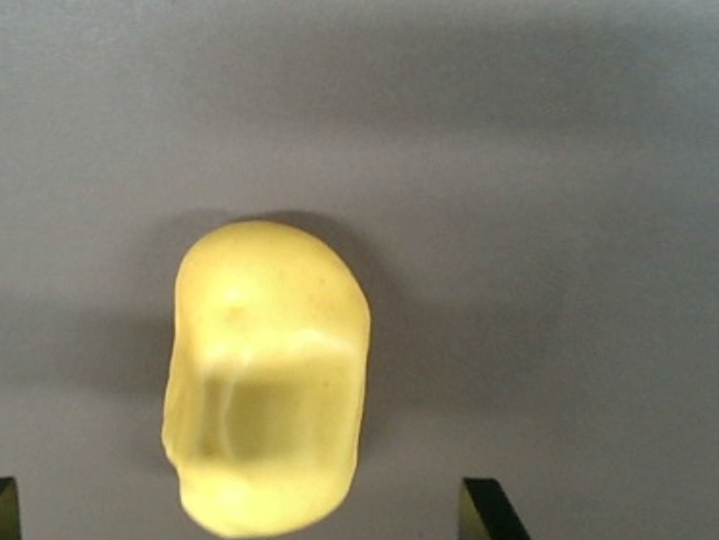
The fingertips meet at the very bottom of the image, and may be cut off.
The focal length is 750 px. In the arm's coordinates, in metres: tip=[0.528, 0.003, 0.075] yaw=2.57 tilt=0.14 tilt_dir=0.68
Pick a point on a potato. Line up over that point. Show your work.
Potato: at (265, 375)
Going straight down, the gripper lands at: (247, 487)
Error right in the image ≈ 0.005 m
Error up in the image ≈ 0.029 m
Image right, in the arm's axes = (cos(yaw), sin(yaw)) = (cos(2.57), sin(2.57)) = (-0.841, 0.541)
Image up, in the arm's axes = (-sin(yaw), cos(yaw)) = (-0.541, -0.841)
Move = error right × image right + error up × image up = 0.005 × (-0.841, 0.541) + 0.029 × (-0.541, -0.841) = (-0.020, -0.022) m
Target = tip + move = (0.528, 0.003) + (-0.020, -0.022) = (0.508, -0.019) m
Length of the move = √((-0.020)² + (-0.022)²) = 0.030 m
Lined up before moving (within 0.02 m)? 0.030 ≥ 0.02, so no
